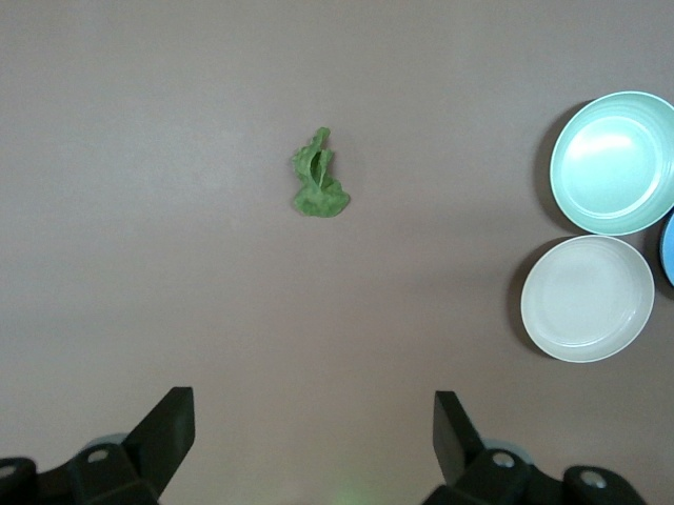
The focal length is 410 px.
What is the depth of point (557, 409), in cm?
66.1
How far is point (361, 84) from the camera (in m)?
0.574
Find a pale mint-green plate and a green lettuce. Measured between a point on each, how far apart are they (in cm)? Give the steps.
Pale mint-green plate: pixel (612, 165), depth ≈ 58.5 cm
Green lettuce: pixel (321, 197), depth ≈ 56.9 cm
Difference across the image ≈ 42.2 cm
Depth difference = 58.5 - 56.9 = 1.6 cm
Distance = √(difference across the image² + depth difference²) = √(42.2² + 1.6²) = 42.2 cm
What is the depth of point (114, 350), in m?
0.647
